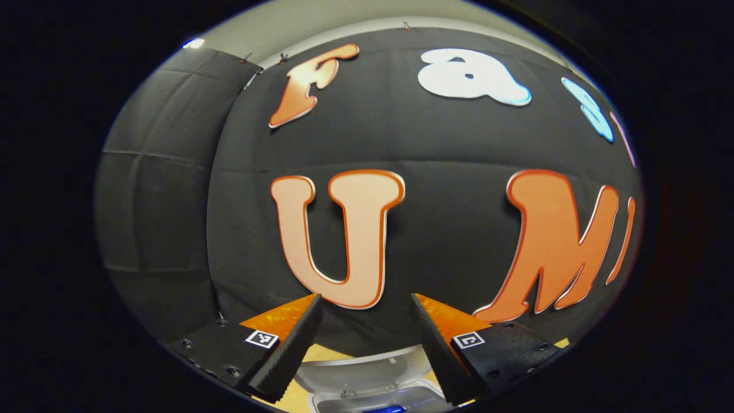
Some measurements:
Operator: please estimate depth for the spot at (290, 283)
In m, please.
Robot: 0.438 m
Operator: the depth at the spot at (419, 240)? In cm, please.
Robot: 30.2 cm
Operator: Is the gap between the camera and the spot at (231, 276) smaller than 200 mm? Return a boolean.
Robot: false
